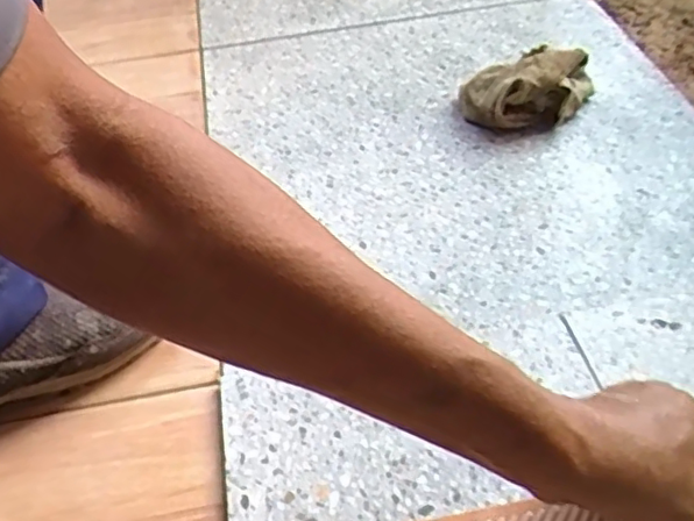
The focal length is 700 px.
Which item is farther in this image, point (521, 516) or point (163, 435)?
point (163, 435)

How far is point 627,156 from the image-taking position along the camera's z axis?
688 millimetres

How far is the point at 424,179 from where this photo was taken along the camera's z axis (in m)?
0.67

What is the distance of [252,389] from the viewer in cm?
50.3

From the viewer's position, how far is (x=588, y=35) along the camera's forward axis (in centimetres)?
84.8

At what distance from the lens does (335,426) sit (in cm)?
47.9

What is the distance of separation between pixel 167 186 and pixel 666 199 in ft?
1.68

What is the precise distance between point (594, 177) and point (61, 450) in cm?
51.5

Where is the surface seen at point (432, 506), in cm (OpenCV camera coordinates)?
(5.3, 15.3, 43.5)

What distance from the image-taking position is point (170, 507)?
452 mm

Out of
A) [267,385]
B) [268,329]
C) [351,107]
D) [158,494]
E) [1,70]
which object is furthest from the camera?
[351,107]

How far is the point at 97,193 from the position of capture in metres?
0.28

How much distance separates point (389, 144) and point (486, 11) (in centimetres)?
32.9

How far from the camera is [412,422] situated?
12.99 inches

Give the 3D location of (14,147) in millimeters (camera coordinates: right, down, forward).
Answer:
(-117, -40, 248)

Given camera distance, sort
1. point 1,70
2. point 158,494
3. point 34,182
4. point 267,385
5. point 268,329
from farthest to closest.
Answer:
1. point 267,385
2. point 158,494
3. point 268,329
4. point 34,182
5. point 1,70

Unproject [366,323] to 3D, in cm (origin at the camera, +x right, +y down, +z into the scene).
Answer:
(0.8, 2.8, 30.5)

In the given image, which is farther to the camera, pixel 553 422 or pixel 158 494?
pixel 158 494

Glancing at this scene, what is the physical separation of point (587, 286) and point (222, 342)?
0.36m

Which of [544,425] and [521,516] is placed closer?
[544,425]

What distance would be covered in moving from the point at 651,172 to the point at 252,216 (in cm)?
50.4

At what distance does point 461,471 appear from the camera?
1.475 ft

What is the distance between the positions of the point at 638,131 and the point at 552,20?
0.859ft
